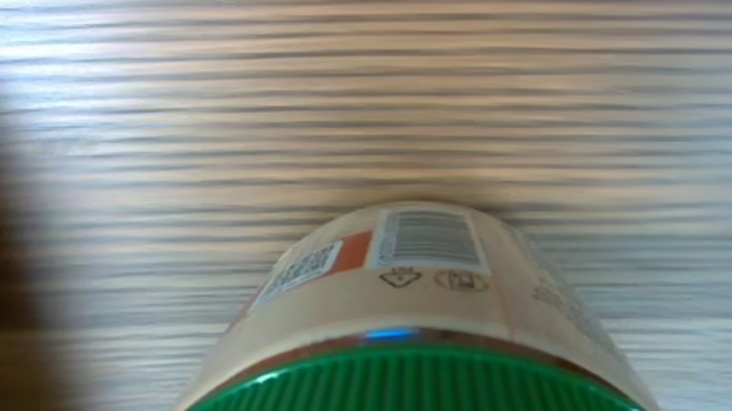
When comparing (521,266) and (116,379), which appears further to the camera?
(116,379)

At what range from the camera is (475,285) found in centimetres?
7.5

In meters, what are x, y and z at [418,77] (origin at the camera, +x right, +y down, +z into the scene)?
(0.010, -0.024, 0.107)

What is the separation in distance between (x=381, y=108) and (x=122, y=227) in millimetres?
57

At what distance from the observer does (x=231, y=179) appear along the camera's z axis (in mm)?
112

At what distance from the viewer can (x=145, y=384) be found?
0.404 feet

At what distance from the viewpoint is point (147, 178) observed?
113 millimetres

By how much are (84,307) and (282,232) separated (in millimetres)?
45

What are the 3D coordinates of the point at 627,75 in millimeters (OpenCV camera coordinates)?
(51, -25, 105)

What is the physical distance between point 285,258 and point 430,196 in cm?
3.1

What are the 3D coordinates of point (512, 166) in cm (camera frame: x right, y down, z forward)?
(3.0, -0.8, 11.0)

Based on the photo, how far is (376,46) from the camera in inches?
4.16

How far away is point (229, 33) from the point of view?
4.18 inches

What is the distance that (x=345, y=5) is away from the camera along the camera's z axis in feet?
0.342

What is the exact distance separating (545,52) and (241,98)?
0.058 meters

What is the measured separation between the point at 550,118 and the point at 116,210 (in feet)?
0.288

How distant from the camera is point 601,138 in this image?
10.8 cm

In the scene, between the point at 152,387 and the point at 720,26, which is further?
the point at 152,387

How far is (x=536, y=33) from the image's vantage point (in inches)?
4.09

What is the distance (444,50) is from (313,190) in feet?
0.122

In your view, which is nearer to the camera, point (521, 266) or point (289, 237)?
point (521, 266)
